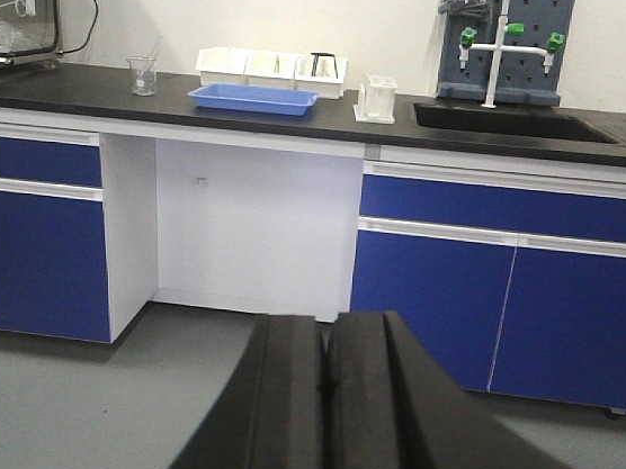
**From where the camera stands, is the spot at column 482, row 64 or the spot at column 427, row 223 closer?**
the spot at column 427, row 223

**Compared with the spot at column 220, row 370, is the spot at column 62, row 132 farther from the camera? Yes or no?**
no

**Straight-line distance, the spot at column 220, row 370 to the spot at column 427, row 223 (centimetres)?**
76 cm

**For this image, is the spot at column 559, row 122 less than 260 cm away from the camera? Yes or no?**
yes

